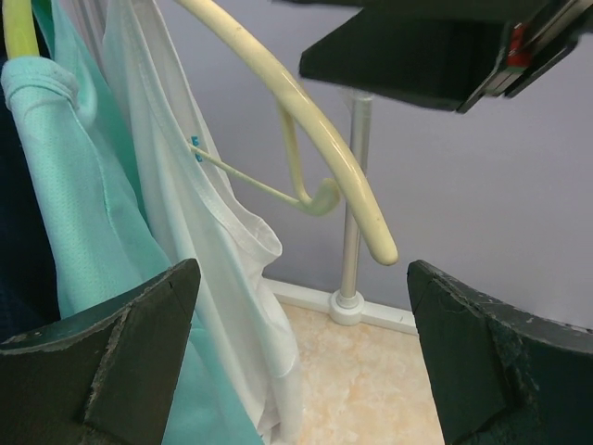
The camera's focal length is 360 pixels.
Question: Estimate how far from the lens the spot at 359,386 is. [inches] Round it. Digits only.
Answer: 20

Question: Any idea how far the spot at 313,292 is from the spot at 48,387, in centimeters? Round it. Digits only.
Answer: 56

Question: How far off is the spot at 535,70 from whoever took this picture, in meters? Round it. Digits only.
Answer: 0.13

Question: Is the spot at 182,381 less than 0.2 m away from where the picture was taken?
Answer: Yes.

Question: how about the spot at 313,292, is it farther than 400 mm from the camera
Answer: Yes.

